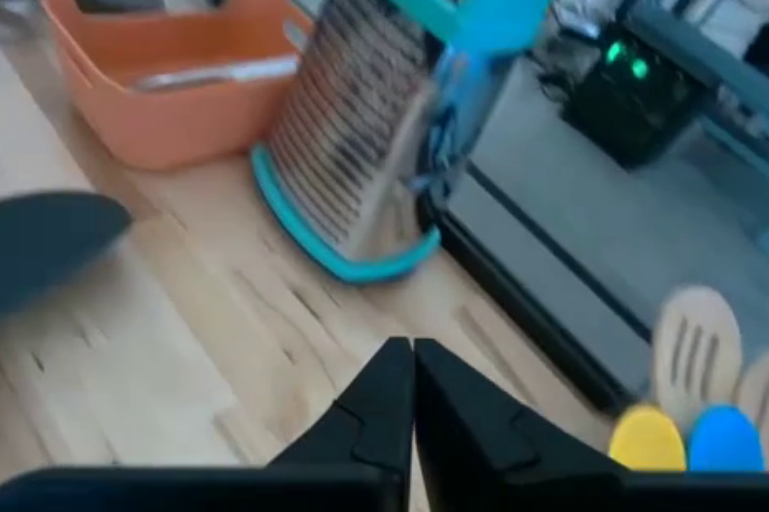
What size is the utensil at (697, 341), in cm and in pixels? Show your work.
True span ≈ 7.6 cm
Edge pixels: (697, 286), (697, 415)
Span in the image = 415 − 286 = 129 px
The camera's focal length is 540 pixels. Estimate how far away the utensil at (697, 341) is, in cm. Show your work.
Distance from the camera = focal length × true span / span in the image = 540 × 7.6 / 129 = 31.8 cm
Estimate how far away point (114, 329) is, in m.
0.322
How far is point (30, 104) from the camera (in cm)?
41.1
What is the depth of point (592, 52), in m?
3.210
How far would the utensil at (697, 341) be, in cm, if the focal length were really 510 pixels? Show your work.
Distance from the camera = focal length × true span / span in the image = 510 × 7.6 / 129 = 30.0 cm
